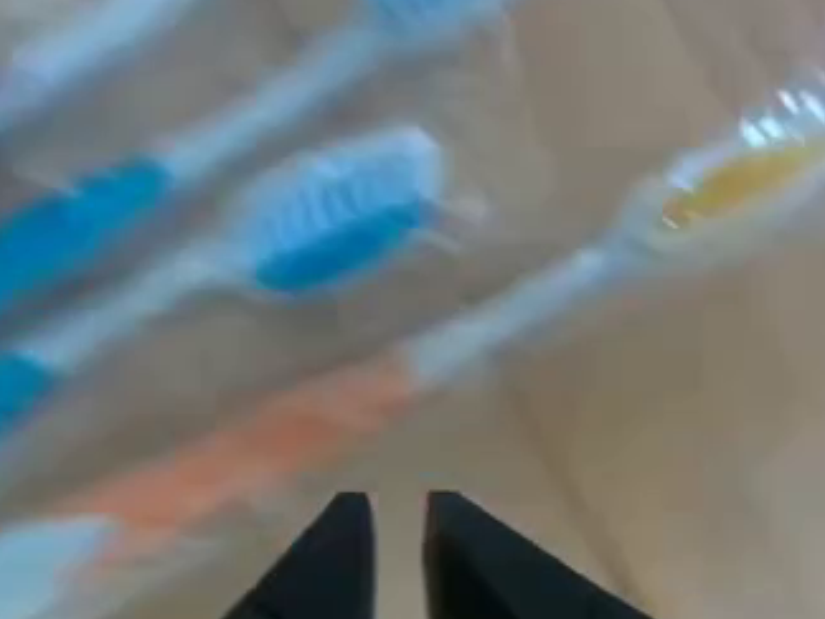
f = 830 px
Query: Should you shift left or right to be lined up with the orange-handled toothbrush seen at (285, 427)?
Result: left
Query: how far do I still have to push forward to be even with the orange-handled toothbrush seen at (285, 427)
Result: 0.8 inches
